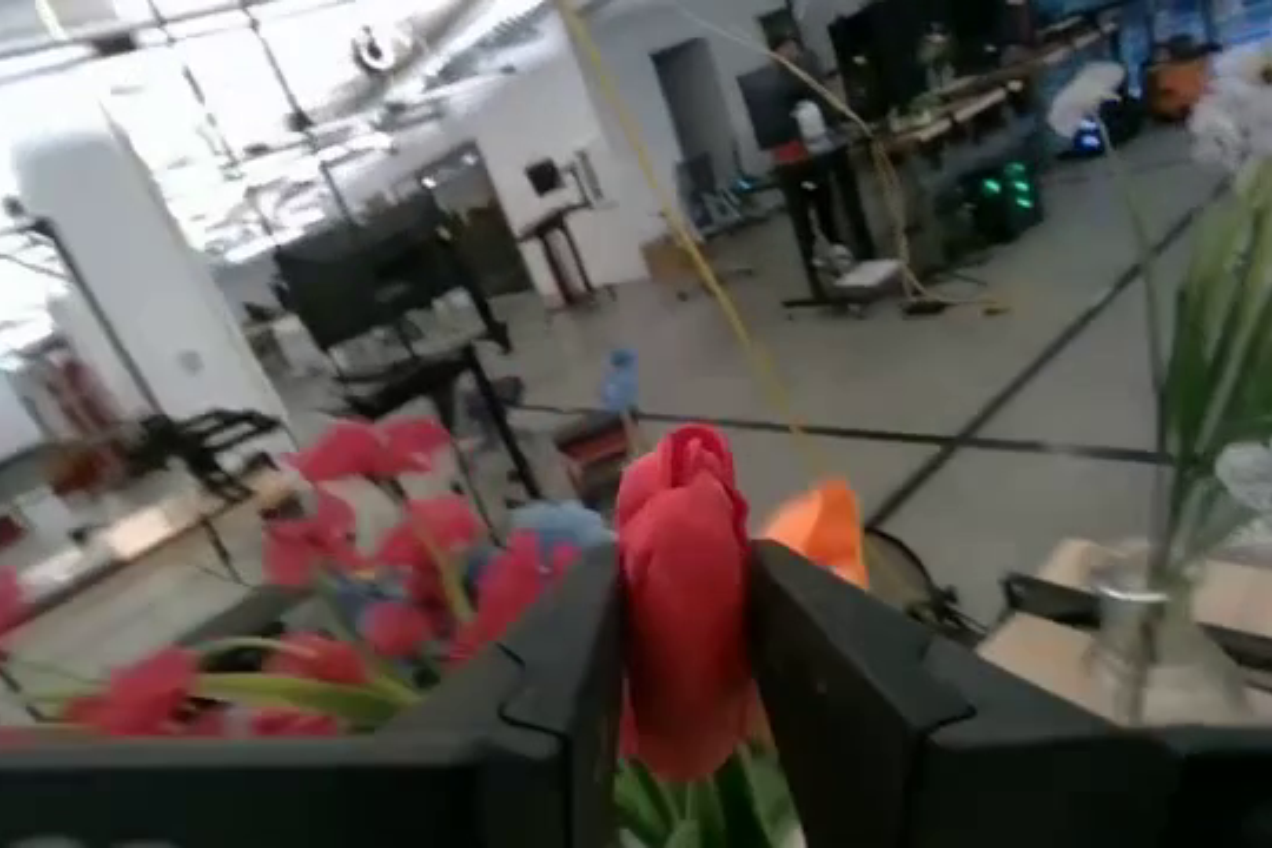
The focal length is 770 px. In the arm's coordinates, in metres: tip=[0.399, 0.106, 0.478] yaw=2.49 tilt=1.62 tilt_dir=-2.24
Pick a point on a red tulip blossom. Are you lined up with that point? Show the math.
Red tulip blossom: pixel (684, 592)
Where the gripper would land if it went straight down: (677, 564)
Offset right in the image ~ 0.001 m
Offset up in the image ~ -0.016 m
Image right, in the arm's axes = (cos(yaw), sin(yaw)) = (cos(2.49), sin(2.49)) = (-0.795, 0.606)
Image up, in the arm's axes = (-sin(yaw), cos(yaw)) = (-0.606, -0.795)
Move = offset right * image right + offset up * image up = 0.001 * (-0.795, 0.606) + (-0.016) * (-0.606, -0.795) = (0.009, 0.013) m
Target = tip + move = (0.399, 0.106) + (0.009, 0.013) = (0.408, 0.119) m
Distance to move = sqrt(0.009**2 + 0.013**2) = 0.016 m
Lined up (within 0.02 m)? 0.016 < 0.02, so yes
